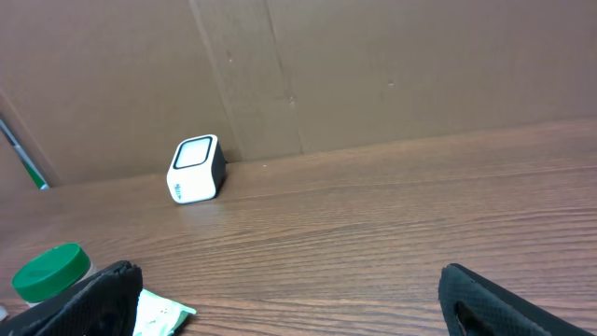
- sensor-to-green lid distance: 0.32 m
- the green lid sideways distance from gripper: left: 0.26 m
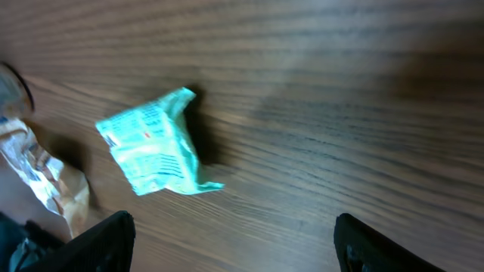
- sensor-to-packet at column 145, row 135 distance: 0.17 m
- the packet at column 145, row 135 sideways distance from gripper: left: 0.07 m
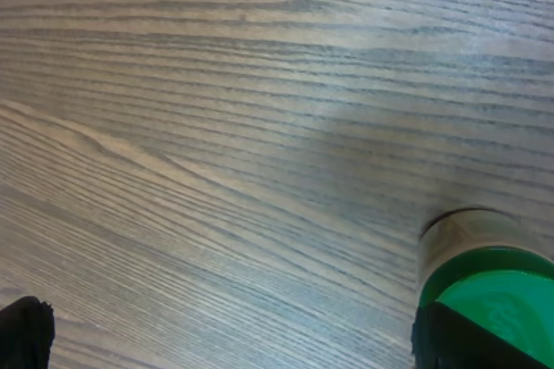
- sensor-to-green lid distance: 0.16 m
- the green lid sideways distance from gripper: right: 0.11 m
